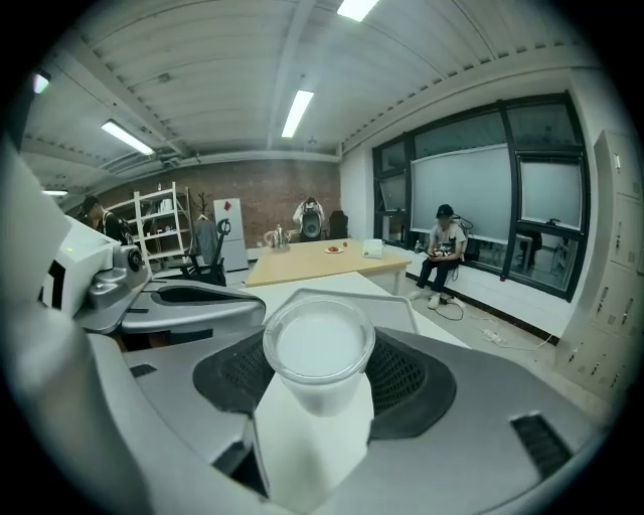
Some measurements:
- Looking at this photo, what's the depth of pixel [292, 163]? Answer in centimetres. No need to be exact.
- The depth is 335 centimetres.
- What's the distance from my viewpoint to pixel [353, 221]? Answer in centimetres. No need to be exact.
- That's 365 centimetres.
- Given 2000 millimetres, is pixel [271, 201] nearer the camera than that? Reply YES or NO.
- NO
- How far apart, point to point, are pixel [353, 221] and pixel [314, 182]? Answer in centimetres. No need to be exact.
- It's about 142 centimetres.
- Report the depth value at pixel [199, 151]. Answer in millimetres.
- About 2511 millimetres.
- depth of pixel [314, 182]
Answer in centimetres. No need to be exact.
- That's 367 centimetres.
